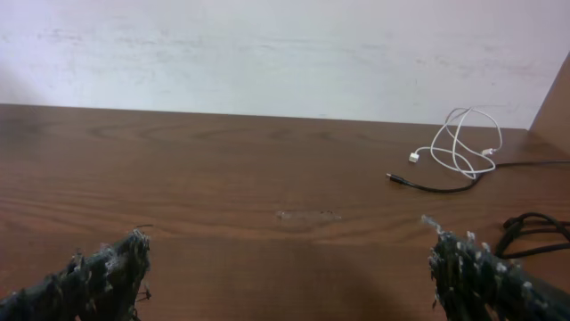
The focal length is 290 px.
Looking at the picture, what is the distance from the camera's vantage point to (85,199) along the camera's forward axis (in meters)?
0.369

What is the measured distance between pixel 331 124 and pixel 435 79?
8.90 inches

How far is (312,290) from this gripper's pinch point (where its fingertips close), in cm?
20.3

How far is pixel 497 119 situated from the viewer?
0.622 metres

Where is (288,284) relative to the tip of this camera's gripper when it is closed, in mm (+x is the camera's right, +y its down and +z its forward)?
(6, 87, 184)

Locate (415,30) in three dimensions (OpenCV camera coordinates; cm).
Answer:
(24.8, -23.9, 53.5)

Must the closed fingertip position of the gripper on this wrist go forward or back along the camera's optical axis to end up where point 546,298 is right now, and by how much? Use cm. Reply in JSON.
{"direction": "back", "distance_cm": 3.8}

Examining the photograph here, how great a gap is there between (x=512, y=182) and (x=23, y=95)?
93.9 centimetres

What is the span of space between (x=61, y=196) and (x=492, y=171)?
2.108 feet

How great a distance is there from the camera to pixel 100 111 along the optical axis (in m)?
0.606

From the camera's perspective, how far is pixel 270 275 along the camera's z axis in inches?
11.29

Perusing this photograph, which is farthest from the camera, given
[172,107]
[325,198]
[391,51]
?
[172,107]

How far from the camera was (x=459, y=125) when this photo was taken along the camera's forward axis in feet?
2.008

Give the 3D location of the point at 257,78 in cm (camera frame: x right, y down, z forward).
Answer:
(-4.9, -16.3, 58.2)

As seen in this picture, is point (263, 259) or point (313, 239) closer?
point (263, 259)

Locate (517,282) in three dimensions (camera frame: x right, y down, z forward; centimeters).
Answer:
(5.1, 2.7, 6.2)

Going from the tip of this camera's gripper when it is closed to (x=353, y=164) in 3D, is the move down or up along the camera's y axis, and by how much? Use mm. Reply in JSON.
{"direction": "up", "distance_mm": 26}

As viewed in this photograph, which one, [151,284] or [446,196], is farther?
[446,196]

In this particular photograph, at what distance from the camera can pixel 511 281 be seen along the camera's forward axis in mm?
63

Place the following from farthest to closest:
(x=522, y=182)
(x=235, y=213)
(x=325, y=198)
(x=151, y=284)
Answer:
(x=522, y=182) → (x=325, y=198) → (x=235, y=213) → (x=151, y=284)

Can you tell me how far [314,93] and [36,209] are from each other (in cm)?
48.6

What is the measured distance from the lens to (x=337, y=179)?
434mm

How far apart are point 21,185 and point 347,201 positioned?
0.441 meters

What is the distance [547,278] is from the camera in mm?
298

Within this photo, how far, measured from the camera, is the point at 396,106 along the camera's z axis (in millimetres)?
611

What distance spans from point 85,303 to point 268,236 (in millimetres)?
270

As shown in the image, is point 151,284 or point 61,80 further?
point 61,80
